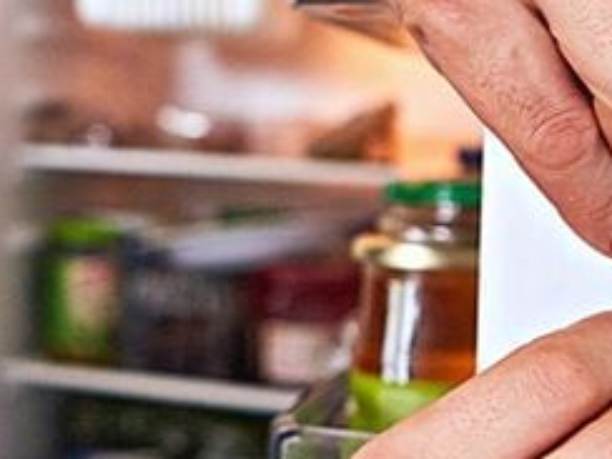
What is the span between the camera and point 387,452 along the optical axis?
41 centimetres

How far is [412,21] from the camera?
44cm

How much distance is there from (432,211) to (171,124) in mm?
1616

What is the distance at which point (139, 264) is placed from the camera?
6.73ft

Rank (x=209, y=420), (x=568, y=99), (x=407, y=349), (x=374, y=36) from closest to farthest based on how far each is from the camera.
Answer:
(x=568, y=99), (x=407, y=349), (x=374, y=36), (x=209, y=420)

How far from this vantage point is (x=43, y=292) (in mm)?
2123

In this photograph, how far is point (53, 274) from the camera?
2097 mm

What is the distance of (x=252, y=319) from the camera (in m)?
2.02

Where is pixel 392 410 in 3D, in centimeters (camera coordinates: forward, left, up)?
(56, -3, -6)

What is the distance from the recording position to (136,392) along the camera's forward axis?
6.63ft

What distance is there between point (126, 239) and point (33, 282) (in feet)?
0.47

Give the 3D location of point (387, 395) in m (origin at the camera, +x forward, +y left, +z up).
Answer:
(0.56, -0.03, -0.06)

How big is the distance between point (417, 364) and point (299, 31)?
162cm

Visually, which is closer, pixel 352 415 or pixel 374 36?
pixel 352 415

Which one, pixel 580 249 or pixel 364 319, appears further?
pixel 364 319

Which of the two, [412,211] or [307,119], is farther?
[307,119]

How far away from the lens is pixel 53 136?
217cm

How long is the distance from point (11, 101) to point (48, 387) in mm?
387

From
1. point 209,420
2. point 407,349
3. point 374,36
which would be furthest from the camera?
point 209,420

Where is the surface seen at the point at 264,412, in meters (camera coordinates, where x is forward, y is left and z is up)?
(2.05, 0.05, -0.23)

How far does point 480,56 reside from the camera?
1.37 feet

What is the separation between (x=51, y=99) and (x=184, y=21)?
0.32 m

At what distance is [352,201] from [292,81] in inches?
7.1
